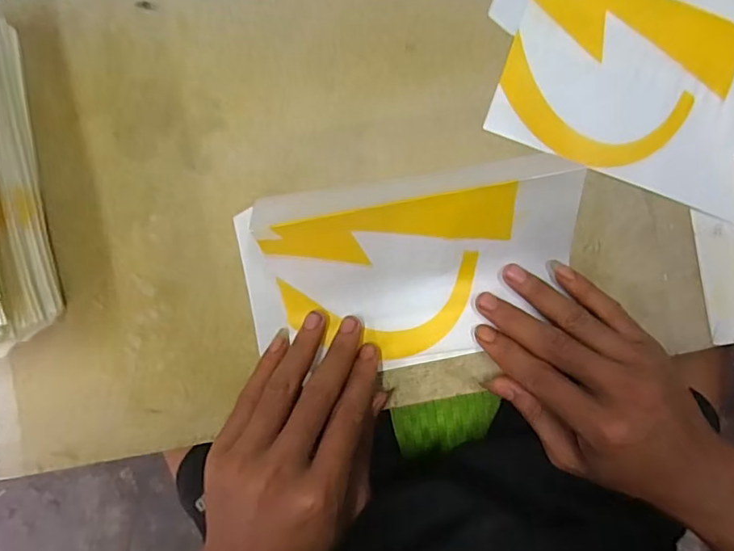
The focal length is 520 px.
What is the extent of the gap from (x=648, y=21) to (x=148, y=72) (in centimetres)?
30.8

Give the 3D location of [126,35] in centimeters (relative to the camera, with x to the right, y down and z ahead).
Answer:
(-14.5, -14.5, 32.7)

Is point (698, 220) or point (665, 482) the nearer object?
point (665, 482)

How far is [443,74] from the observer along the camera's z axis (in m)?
0.315

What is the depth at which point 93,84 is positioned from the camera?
327 millimetres

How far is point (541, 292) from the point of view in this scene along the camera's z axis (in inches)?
11.48

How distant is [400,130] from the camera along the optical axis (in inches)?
12.41

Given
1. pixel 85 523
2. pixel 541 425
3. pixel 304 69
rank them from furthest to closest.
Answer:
pixel 85 523
pixel 304 69
pixel 541 425

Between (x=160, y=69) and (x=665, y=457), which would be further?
(x=160, y=69)

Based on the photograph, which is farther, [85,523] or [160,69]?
[85,523]

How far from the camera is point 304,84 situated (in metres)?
0.322

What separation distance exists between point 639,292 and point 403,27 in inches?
8.65

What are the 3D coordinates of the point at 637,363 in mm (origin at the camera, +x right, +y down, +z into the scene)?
(144, 47, 264)

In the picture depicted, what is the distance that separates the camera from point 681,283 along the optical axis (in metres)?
0.307

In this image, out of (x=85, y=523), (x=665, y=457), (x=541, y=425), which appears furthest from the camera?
(x=85, y=523)

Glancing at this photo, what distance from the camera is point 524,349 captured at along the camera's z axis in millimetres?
284

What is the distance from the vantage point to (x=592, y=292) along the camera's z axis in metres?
0.288

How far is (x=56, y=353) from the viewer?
0.325m

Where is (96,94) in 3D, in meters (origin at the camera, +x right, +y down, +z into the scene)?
(-0.162, -0.109, 0.326)

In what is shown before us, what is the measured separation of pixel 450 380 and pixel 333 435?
0.082m

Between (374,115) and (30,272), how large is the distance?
0.211 meters

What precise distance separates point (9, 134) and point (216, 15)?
0.135 metres

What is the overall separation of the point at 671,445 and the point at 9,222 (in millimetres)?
370
